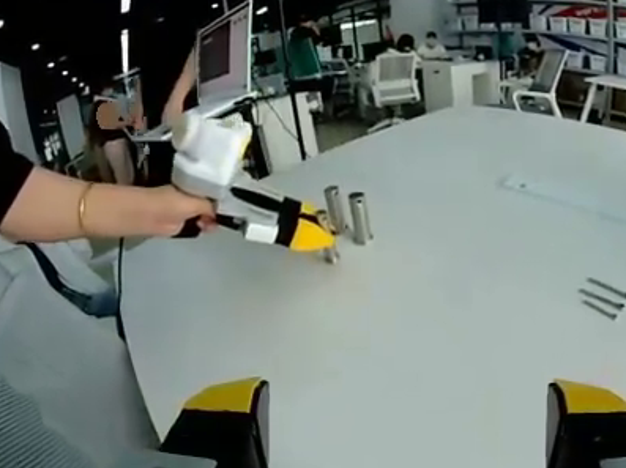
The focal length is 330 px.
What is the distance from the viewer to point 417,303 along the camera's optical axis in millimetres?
308

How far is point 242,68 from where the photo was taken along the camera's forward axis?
74.5cm

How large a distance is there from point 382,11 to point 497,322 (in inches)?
264.36

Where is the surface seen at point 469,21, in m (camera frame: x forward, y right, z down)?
(4.399, 2.421, -3.695)

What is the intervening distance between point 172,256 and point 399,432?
0.443 metres

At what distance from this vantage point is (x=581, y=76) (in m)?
3.284

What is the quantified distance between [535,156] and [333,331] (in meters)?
0.549

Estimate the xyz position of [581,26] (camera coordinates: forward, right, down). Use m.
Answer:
(3.002, 3.689, -3.203)

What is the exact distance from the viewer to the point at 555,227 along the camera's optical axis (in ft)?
1.139

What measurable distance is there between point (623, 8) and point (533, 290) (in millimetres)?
5481

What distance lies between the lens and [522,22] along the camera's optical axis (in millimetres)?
2707

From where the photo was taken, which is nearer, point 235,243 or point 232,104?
point 235,243

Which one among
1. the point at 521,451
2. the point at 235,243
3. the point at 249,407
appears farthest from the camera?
the point at 235,243

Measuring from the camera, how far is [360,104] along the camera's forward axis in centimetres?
409.0

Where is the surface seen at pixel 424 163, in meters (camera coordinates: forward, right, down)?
(0.620, 0.216, -0.141)

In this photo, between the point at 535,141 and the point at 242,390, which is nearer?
the point at 242,390

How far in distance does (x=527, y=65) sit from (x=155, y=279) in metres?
4.898

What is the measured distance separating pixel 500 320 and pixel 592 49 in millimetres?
5418

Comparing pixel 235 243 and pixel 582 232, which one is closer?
pixel 582 232

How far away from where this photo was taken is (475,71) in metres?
3.160

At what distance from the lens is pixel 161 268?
1.616 ft

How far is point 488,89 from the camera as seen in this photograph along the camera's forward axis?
3.287 meters

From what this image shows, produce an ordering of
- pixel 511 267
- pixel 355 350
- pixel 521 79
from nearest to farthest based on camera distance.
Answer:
pixel 355 350 < pixel 511 267 < pixel 521 79
